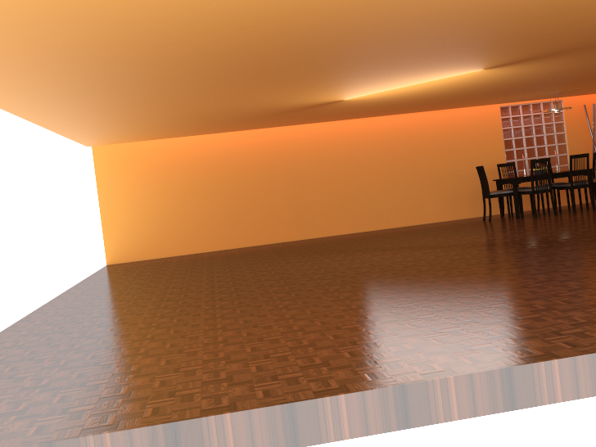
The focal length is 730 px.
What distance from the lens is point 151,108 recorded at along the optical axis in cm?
705

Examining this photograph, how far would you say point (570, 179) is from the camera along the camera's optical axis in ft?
32.6

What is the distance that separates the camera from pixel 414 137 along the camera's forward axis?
11.3 metres

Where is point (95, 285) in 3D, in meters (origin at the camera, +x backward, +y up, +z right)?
(-7.95, -0.67, -2.19)

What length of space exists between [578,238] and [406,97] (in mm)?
2860

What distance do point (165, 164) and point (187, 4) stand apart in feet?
24.6

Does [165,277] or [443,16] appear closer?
[443,16]

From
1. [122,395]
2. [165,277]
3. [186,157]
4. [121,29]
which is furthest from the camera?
[186,157]

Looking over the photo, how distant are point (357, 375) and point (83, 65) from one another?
2861 mm

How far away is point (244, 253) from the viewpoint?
986cm

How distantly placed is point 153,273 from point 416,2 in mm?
5377

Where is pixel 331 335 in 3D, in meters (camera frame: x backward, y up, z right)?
(-3.76, -0.58, 0.17)

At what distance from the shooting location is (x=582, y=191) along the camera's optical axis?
38.2 ft

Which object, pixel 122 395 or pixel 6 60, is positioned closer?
pixel 122 395

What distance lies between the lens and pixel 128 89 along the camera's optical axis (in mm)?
5791

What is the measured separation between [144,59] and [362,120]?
22.3ft

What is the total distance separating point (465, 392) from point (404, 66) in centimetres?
401

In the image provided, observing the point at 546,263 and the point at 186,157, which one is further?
the point at 186,157

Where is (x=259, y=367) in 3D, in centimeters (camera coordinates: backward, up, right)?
(-325, -64, -17)

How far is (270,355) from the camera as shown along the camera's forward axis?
11.4 ft

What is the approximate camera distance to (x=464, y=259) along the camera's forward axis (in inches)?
244

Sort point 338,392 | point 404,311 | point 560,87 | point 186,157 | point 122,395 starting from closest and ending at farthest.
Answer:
point 338,392 < point 122,395 < point 404,311 < point 560,87 < point 186,157

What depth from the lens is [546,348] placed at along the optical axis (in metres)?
2.96
